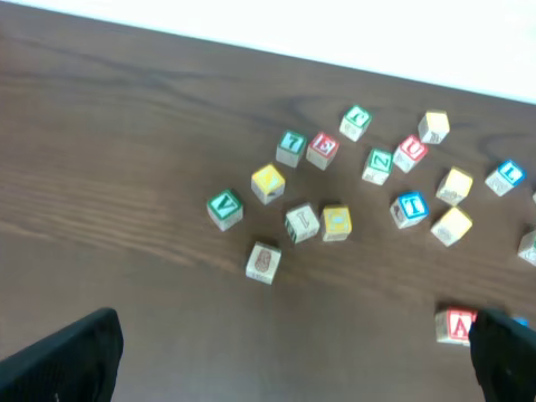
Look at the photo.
sideways alignment to the wooden block located at (266, 179) (millimeters; count right as positive) = -32
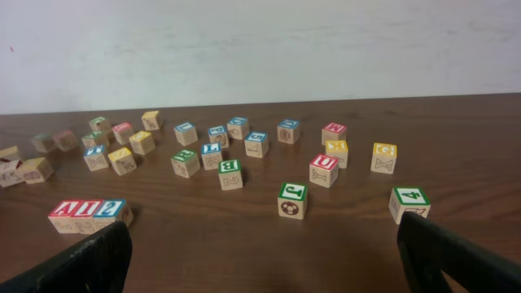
sideways alignment to the wooden block located at (324, 163) (millimeters; use signs: + is right) = 88
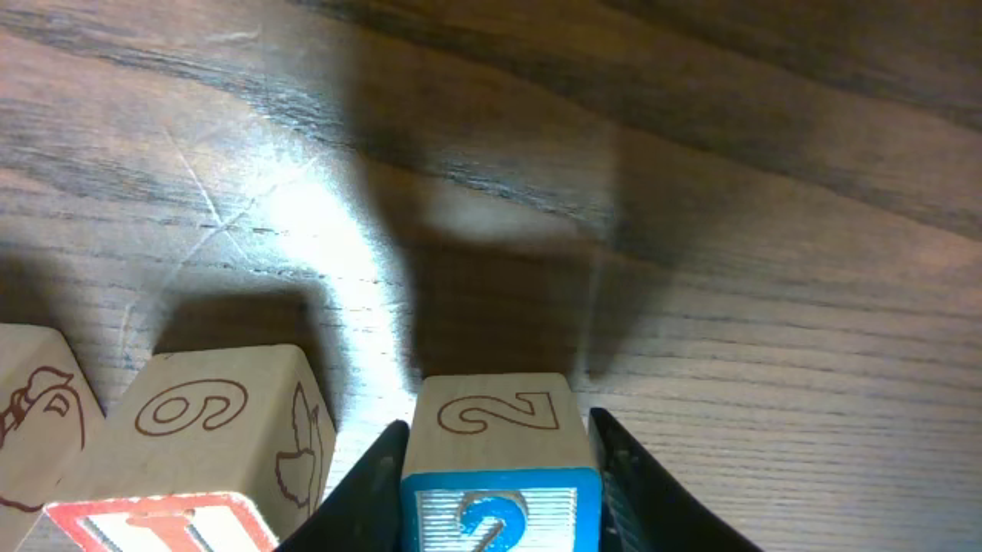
sideways alignment to the wooden block located at (52, 414) (millimeters; use signs: + is right) = -78
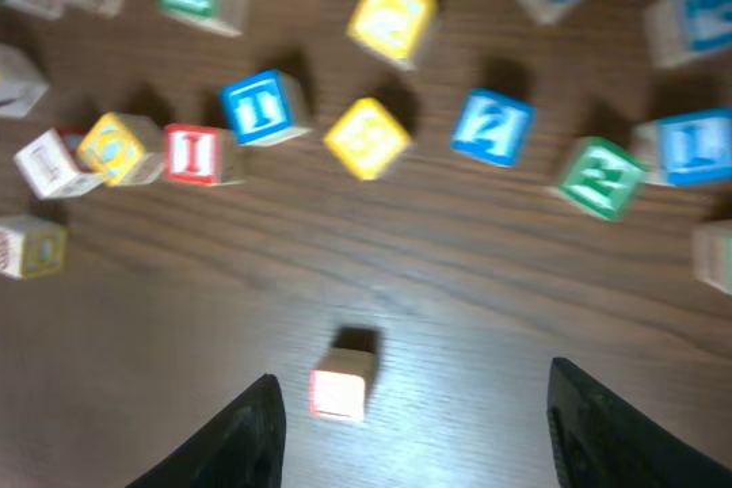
sideways alignment to the yellow block located at (389, 22) (millimeters; count right as positive) = -7
